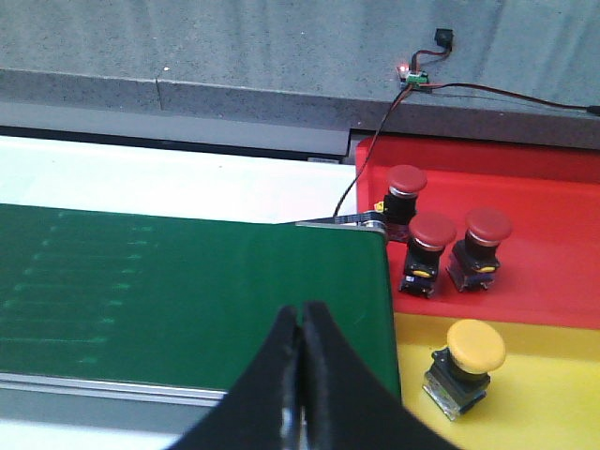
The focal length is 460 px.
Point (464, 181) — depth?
Approximately 55.2 cm.
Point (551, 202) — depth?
Approximately 52.9 cm.
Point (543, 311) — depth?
Approximately 38.3 cm.
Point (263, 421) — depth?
Approximately 6.6 cm.
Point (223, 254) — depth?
Approximately 36.4 cm.
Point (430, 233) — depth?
Approximately 37.8 cm.
